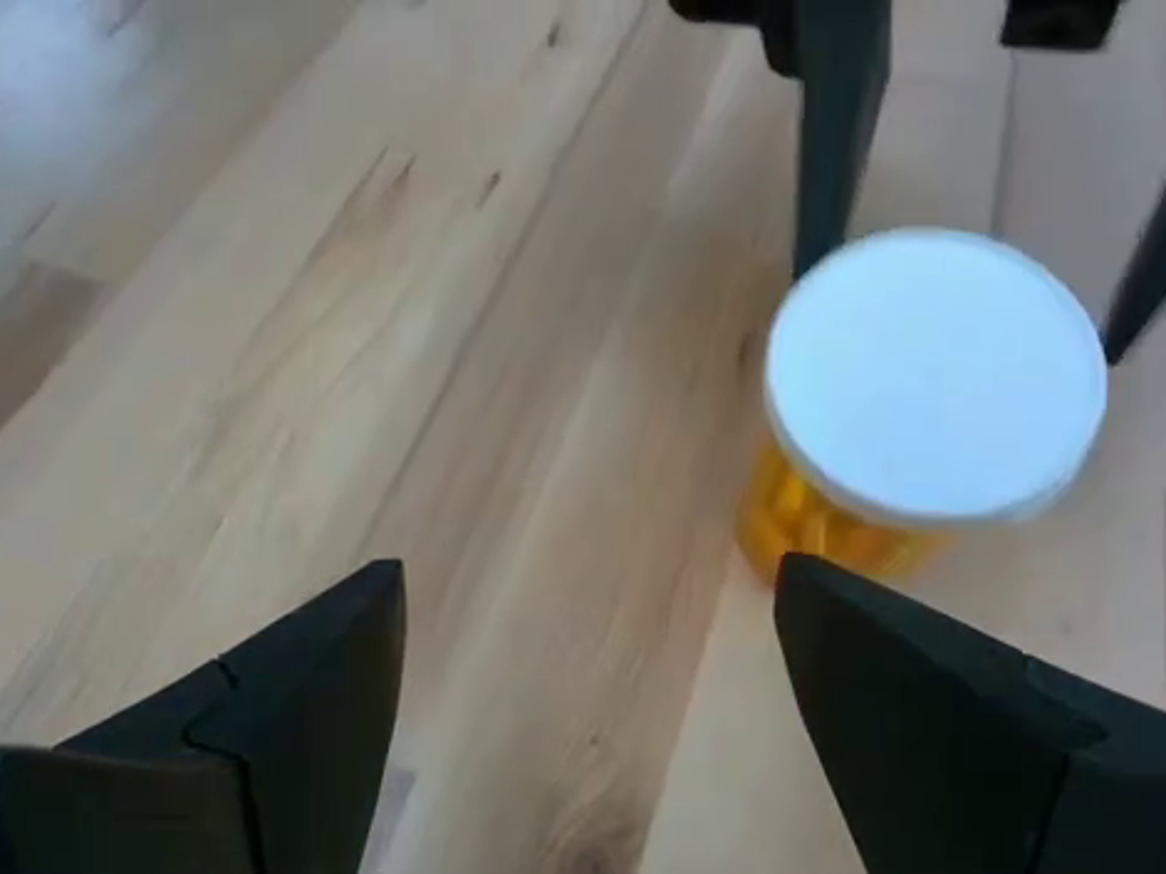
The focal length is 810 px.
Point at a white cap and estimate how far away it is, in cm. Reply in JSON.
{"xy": [934, 357], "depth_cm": 11.8}
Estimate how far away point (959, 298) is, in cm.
12.0
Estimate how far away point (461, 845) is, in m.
0.15
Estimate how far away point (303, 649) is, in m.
0.08
